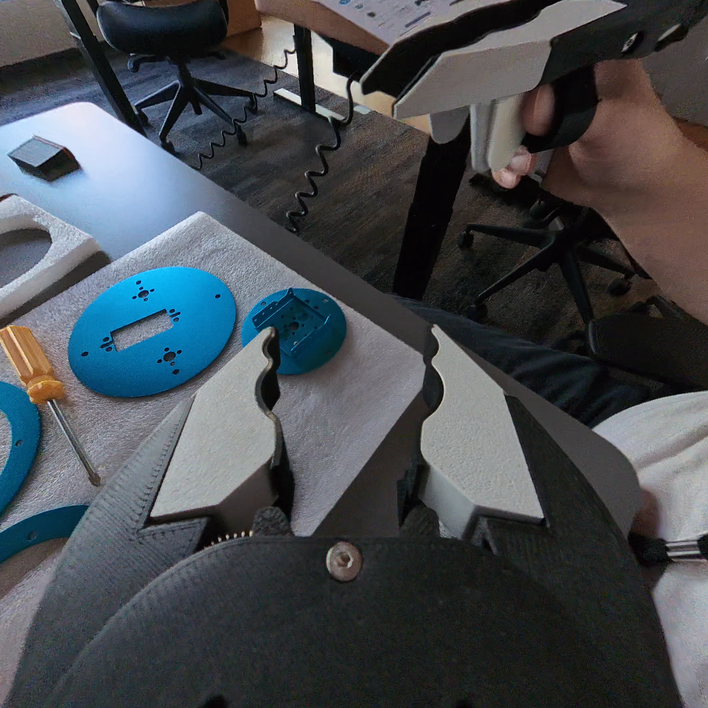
closer: point (644, 156) or the large slotted disc at (152, 329): Point (644, 156)
sensor-to-orange-handled screwdriver at (34, 363) distance: 20 centimetres
depth reading for the small bracket-topped disc at (306, 325): 23 centimetres
